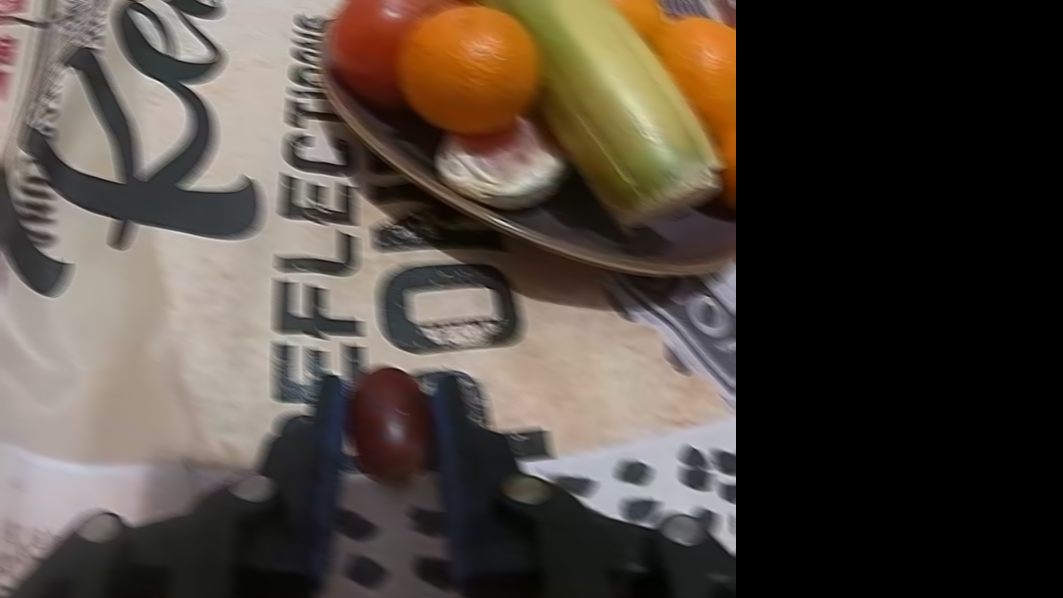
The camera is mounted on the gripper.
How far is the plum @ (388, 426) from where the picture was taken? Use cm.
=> about 11.1cm
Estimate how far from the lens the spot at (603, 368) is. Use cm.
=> about 13.7cm
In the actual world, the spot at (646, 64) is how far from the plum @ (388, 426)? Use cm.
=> about 12.3cm
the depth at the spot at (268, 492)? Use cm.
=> about 8.1cm
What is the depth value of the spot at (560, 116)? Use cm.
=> about 12.9cm
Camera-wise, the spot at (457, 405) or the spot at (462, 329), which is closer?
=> the spot at (457, 405)
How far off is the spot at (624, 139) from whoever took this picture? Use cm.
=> about 11.5cm
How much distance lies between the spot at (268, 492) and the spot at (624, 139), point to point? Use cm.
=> about 11.5cm
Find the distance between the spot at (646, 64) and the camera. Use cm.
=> about 12.3cm
